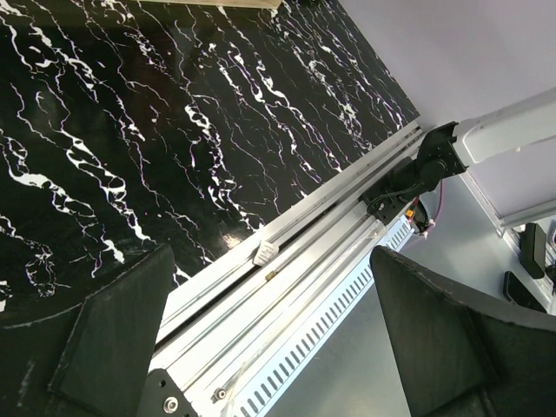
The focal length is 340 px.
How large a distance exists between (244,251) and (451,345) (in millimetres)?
366

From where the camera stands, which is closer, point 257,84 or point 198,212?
point 198,212

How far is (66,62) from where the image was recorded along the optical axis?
1.337ft

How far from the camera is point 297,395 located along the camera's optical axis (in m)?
0.400

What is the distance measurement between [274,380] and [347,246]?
23.3 centimetres

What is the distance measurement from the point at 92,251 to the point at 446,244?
627 millimetres

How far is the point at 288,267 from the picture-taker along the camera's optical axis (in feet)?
1.526

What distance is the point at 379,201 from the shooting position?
60.1 cm

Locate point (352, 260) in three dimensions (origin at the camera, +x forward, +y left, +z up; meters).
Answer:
(0.529, -0.114, -0.076)

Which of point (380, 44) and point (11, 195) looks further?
point (380, 44)

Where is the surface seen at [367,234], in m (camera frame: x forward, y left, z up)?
(0.568, -0.149, -0.039)

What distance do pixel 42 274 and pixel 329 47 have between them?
67.9cm

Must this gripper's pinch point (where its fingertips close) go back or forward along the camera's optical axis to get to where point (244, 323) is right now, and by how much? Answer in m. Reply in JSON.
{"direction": "forward", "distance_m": 0.252}

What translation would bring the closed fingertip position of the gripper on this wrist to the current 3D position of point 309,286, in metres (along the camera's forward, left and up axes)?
(0.320, -0.044, -0.084)

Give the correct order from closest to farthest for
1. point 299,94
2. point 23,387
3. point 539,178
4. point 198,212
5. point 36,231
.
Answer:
point 23,387 < point 36,231 < point 198,212 < point 299,94 < point 539,178

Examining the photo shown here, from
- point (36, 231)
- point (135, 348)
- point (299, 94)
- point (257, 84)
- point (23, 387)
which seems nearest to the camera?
point (23, 387)

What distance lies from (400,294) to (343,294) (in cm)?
38.8

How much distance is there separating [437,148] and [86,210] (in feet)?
1.627

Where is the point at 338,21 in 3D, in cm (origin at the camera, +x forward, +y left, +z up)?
(79.8, -14.0, 45.3)

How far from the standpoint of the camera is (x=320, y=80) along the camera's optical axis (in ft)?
2.190

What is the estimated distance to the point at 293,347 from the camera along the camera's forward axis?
1.383 ft

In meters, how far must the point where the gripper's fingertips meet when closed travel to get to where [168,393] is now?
0.262

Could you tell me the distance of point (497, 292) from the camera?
2.337 ft

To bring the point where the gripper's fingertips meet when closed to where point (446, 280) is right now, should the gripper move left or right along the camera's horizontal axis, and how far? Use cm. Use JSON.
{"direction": "right", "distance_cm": 5.4}

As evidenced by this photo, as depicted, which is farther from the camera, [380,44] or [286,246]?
[380,44]

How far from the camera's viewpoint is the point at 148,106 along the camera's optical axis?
0.444 m

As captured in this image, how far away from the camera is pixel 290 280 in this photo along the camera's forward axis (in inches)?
18.04
